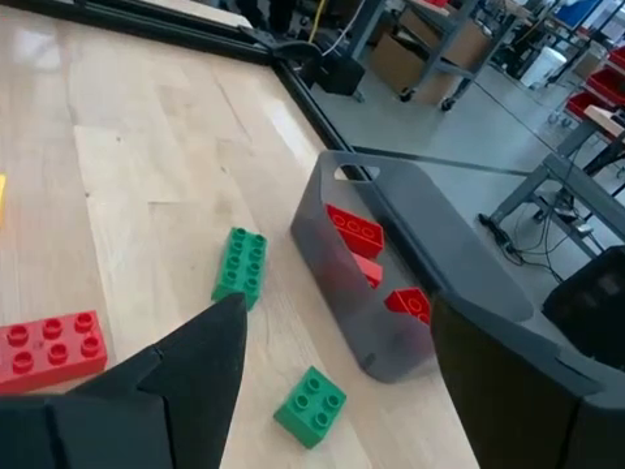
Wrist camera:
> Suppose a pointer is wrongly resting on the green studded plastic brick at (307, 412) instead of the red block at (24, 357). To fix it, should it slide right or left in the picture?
left
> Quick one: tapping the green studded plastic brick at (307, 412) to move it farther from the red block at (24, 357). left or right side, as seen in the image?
left
